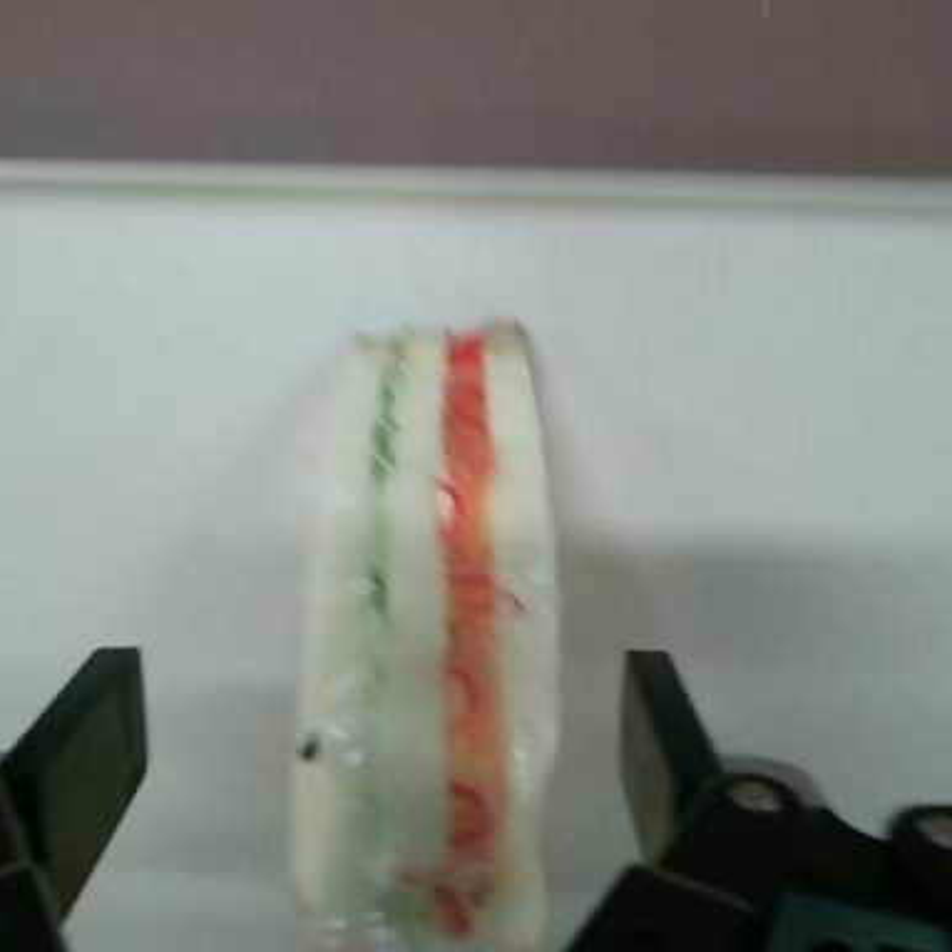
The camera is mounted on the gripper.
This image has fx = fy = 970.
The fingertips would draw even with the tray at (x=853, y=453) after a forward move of 4 inches.
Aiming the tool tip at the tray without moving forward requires 5 inches to the right and 1 inch up.
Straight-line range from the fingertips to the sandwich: 2 inches.
